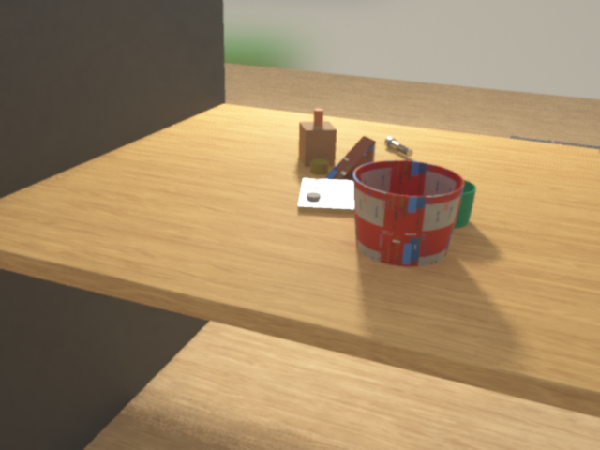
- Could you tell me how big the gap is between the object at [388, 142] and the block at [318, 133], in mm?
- 142 mm
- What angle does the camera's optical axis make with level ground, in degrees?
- 24°
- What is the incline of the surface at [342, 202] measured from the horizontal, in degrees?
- 0°
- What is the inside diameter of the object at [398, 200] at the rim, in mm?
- 147 mm
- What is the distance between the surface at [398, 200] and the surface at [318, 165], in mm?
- 391 mm
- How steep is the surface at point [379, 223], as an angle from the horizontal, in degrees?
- 84°
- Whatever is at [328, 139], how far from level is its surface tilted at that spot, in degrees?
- 90°
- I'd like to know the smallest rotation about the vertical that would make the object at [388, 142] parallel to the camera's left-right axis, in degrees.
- 67°
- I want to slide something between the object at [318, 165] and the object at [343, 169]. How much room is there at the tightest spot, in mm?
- 11 mm
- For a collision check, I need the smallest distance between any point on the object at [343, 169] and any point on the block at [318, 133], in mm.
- 50 mm
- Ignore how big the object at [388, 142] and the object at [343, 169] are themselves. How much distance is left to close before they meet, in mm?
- 134 mm
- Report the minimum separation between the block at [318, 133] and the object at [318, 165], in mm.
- 18 mm
